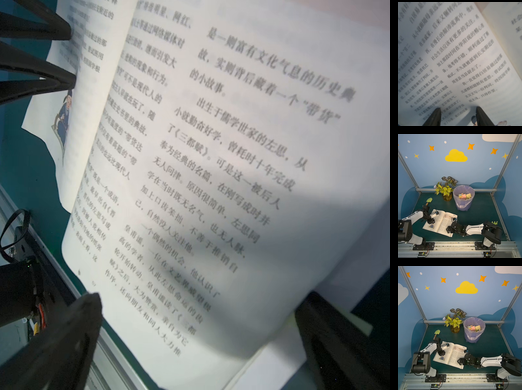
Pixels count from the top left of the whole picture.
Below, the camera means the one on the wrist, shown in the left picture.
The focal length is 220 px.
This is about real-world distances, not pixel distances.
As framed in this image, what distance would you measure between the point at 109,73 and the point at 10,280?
246 mm

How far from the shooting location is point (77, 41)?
0.18 meters

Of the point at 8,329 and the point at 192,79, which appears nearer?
the point at 192,79

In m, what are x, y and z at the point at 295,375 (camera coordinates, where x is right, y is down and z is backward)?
(0.046, 0.076, -0.102)

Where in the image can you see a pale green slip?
(361,320)

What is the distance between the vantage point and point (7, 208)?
0.40 m

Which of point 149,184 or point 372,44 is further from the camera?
point 149,184

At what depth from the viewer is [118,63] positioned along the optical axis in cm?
14.2

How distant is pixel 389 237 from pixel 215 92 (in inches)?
3.35

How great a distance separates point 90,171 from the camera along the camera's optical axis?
6.49 inches

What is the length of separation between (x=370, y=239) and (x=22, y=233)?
385mm

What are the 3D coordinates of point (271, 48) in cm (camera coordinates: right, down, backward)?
(2.9, -5.2, -8.2)

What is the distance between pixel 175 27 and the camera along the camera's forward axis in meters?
0.10

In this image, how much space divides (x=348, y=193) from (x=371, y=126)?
0.91 inches

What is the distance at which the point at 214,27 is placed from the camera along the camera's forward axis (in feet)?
0.30

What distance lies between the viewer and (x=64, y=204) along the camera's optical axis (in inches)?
9.24

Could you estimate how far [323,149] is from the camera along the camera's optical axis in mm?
80

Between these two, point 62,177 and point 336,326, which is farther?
point 62,177
